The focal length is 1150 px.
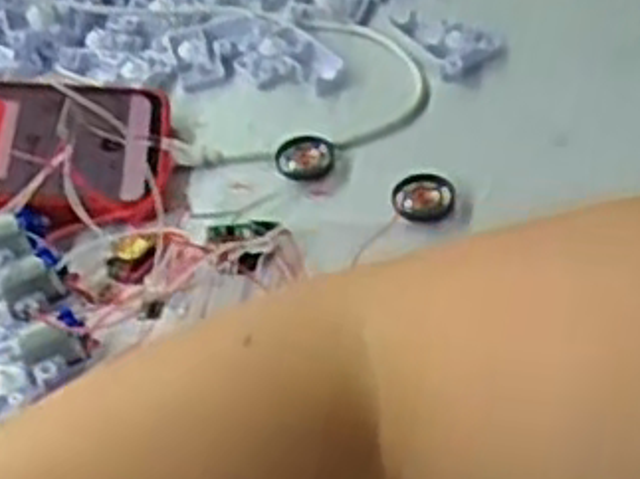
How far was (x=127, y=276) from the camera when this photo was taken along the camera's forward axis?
0.470 metres

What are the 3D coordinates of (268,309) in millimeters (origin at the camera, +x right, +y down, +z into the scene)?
(-13, 17, 277)

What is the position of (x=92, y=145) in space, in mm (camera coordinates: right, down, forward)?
(-97, -40, 489)

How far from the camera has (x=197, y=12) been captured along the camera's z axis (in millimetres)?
586

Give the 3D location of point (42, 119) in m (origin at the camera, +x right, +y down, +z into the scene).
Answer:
(-0.122, -0.052, 0.507)

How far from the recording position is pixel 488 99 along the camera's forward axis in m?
0.534

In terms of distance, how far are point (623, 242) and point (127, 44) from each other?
36.8 centimetres

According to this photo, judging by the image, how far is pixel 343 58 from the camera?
555 mm

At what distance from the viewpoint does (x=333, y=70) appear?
54.9 cm

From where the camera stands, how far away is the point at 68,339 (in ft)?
1.415

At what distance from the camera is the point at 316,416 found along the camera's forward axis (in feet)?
0.846

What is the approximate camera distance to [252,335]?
27.3cm

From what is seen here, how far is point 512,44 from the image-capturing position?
54.7 centimetres
